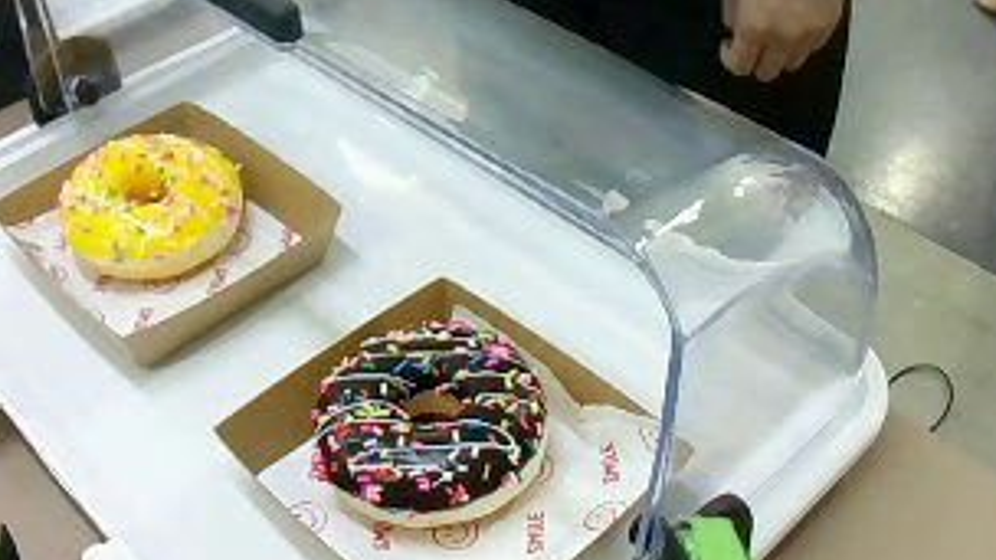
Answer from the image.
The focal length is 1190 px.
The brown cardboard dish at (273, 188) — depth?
It's about 60.4 centimetres away.

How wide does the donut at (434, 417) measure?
9.0 centimetres

